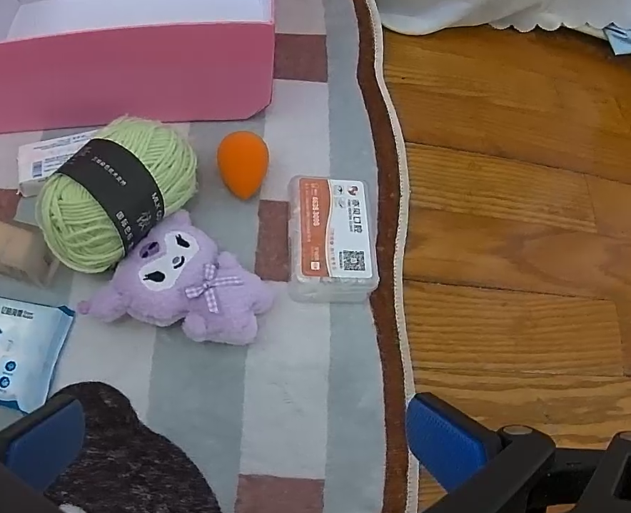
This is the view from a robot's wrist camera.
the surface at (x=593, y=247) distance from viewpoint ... 17.3 inches
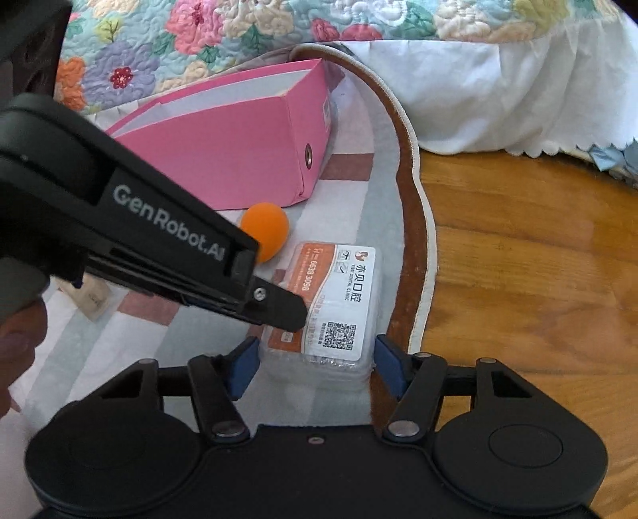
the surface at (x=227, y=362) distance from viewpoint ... 3.9 inches
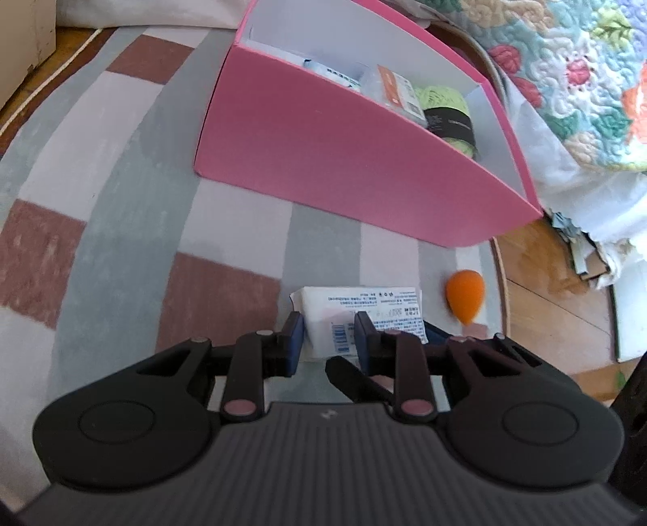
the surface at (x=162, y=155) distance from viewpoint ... 7.1 inches
